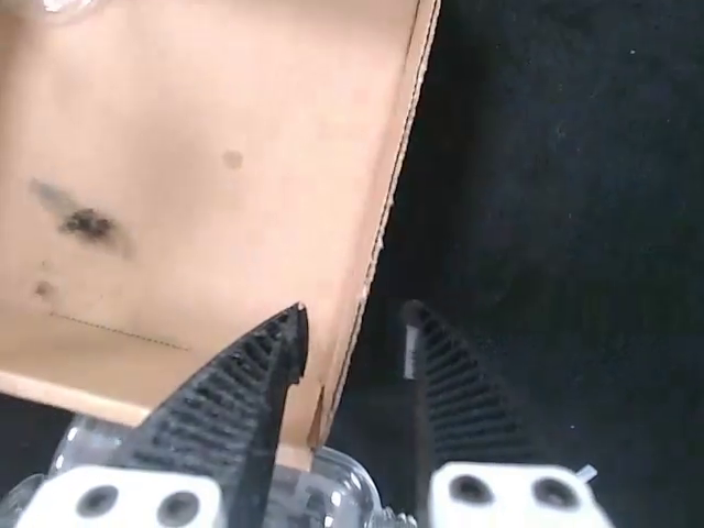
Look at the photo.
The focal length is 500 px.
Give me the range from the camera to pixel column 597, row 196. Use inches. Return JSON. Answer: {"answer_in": 6.7}
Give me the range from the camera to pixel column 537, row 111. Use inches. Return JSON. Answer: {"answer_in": 6.7}
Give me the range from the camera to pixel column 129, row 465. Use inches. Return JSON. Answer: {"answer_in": 3.2}
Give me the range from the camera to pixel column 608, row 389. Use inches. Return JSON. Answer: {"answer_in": 6.7}
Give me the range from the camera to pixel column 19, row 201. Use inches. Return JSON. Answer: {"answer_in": 6.8}
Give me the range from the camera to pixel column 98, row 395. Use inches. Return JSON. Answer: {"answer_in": 4.6}
